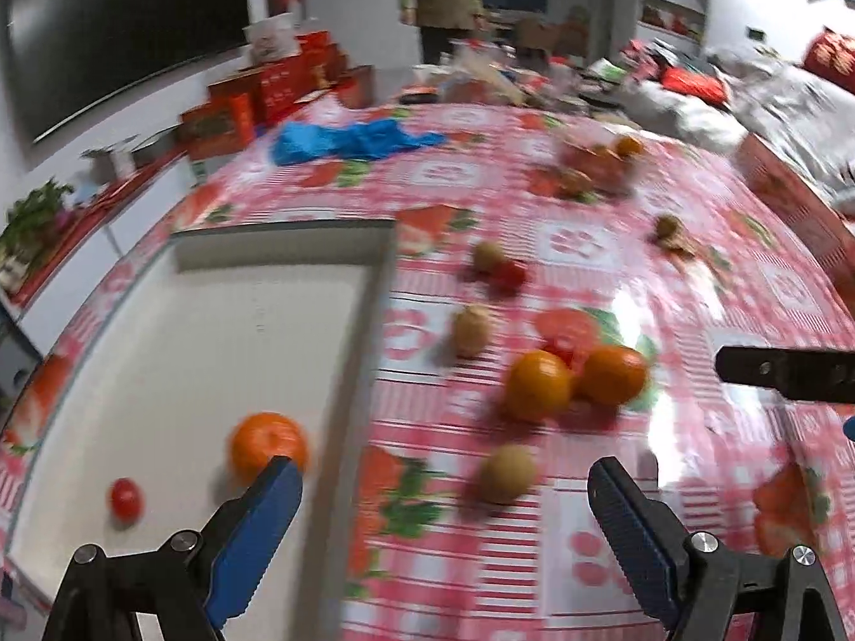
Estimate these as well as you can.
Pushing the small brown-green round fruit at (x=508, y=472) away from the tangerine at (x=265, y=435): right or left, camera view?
right
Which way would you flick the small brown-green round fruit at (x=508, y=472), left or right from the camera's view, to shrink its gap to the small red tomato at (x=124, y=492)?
left
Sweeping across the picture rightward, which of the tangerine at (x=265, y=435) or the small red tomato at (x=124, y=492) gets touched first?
the small red tomato
